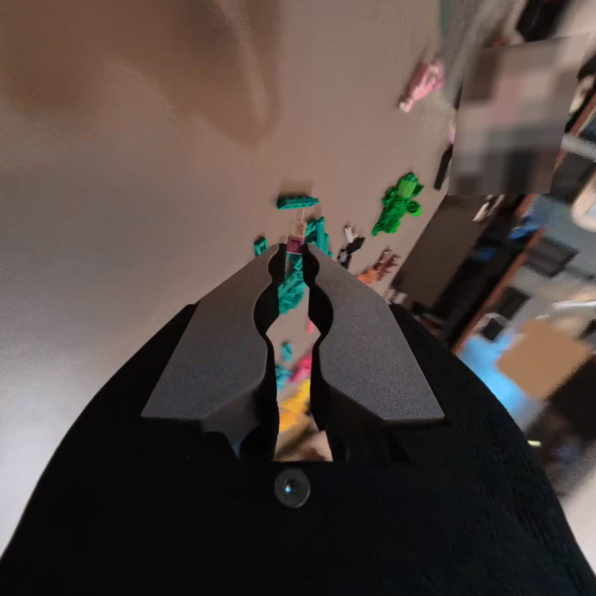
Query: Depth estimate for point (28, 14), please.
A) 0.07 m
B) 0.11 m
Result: A) 0.07 m
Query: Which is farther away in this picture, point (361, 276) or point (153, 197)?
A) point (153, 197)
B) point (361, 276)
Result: B) point (361, 276)
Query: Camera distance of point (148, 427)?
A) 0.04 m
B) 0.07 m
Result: B) 0.07 m
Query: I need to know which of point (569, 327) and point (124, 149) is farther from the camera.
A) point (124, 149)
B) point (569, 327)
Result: B) point (569, 327)
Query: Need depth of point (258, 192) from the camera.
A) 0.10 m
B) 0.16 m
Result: B) 0.16 m
